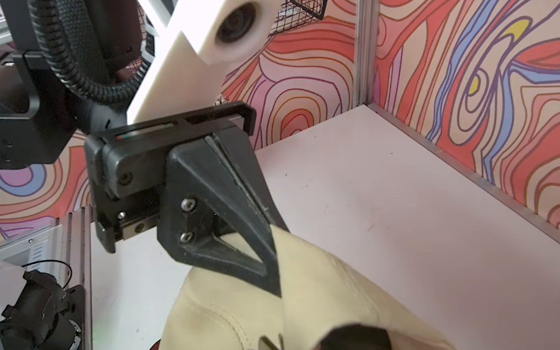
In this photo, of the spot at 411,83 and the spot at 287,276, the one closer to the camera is the spot at 287,276.
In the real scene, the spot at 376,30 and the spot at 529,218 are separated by 46.6 centimetres, point to point.
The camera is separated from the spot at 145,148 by 14.8 centimetres.
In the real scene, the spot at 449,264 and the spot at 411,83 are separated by 38.6 centimetres, point to point.
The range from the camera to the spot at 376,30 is 78.6 centimetres.
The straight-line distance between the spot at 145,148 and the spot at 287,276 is 8.4 centimetres.
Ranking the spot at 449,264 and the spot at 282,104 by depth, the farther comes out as the spot at 282,104.
